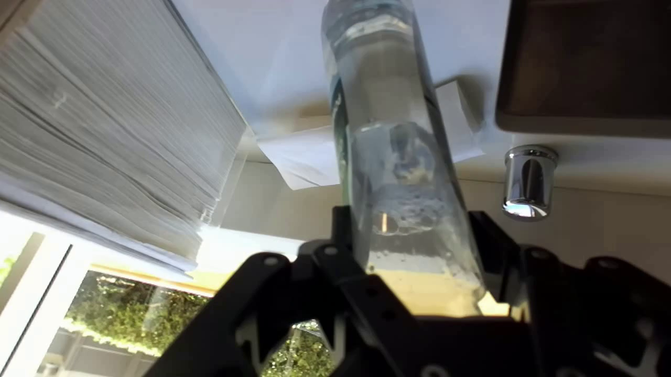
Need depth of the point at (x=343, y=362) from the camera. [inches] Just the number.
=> 3.3
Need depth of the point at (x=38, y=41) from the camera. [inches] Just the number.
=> 8.3
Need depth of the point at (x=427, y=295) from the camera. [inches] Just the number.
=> 5.3
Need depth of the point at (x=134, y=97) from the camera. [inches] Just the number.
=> 11.1
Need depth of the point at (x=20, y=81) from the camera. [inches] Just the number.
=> 8.1
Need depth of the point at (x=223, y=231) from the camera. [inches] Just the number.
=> 20.0
